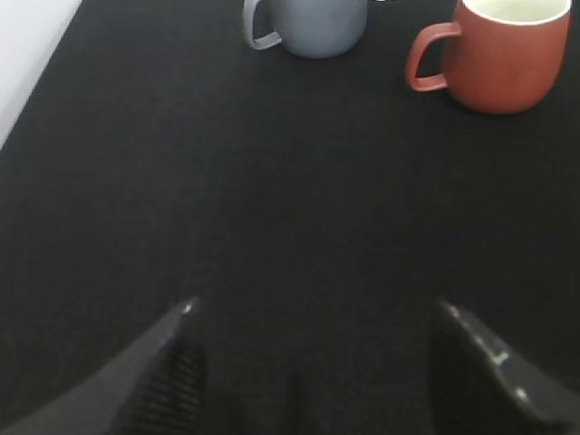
> How far away from the viewer does the surface at column 496, row 225 sit?
35 cm
> Estimate how far from the lens the surface at column 446, row 117 is.
42 cm
> What's the distance from my viewpoint to the surface at column 177, row 234?
36 cm
